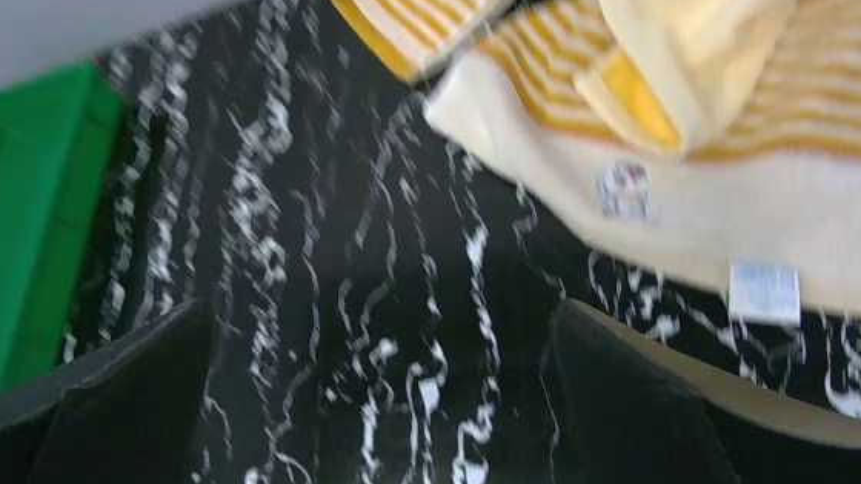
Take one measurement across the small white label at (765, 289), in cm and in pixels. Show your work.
Physical span ~ 3.4 cm
Edge pixels: (763, 321), (767, 264)
Apparent span = sqrt((767 - 763)**2 + (321 - 264)**2) = 57 px
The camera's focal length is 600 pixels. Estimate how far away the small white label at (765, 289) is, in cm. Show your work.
Depth = focal length * physical span / apparent span = 600 * 3.4 / 57 = 35.8 cm
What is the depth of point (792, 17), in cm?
38.8
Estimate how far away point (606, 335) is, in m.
0.116
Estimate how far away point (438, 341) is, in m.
0.428
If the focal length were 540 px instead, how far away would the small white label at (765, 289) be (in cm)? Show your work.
Depth = focal length * physical span / apparent span = 540 * 3.4 / 57 = 32.2 cm
